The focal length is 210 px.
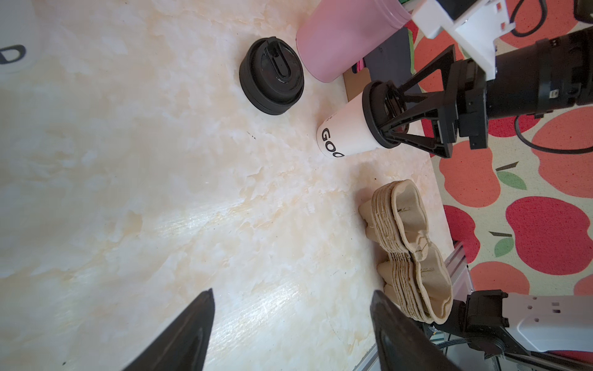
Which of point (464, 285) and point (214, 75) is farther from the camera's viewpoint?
point (464, 285)

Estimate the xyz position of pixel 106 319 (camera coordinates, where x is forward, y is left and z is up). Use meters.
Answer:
(0.172, 0.153, -0.107)

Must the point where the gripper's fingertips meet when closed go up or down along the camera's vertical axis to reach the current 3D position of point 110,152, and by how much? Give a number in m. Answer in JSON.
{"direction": "up", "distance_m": 0.076}

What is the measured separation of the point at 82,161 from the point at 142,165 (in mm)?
43

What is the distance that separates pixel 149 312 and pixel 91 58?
0.743ft

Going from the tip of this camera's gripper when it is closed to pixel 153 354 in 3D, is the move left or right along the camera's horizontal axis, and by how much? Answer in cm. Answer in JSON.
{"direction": "left", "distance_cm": 4.0}

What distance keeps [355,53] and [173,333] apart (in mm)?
383

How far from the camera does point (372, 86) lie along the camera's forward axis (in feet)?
0.917

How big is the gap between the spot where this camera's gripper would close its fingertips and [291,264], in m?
0.198

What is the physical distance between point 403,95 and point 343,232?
215mm

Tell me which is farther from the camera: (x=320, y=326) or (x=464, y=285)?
(x=464, y=285)

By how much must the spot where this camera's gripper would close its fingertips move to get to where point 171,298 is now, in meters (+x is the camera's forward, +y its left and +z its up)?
(0.106, 0.115, -0.054)

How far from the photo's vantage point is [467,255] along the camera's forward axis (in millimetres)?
657

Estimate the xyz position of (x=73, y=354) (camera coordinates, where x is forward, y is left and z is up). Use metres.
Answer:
(0.158, 0.166, -0.124)

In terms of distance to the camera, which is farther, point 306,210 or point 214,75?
point 306,210

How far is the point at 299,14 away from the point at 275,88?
21.5 centimetres

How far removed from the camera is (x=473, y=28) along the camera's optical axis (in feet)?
0.585

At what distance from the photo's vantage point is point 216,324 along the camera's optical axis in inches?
8.61

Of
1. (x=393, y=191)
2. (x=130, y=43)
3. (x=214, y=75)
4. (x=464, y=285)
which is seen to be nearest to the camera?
(x=130, y=43)

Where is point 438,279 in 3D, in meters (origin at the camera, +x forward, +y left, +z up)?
(0.373, -0.263, -0.165)

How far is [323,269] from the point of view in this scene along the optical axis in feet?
1.037

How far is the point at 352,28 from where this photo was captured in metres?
0.298

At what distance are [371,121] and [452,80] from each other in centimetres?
8.6

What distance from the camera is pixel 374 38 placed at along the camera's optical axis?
30.8cm

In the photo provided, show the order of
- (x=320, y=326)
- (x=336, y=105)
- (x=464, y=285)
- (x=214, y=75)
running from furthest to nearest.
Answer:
(x=464, y=285) > (x=336, y=105) > (x=320, y=326) > (x=214, y=75)

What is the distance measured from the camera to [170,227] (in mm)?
209

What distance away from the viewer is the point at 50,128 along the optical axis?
172 mm
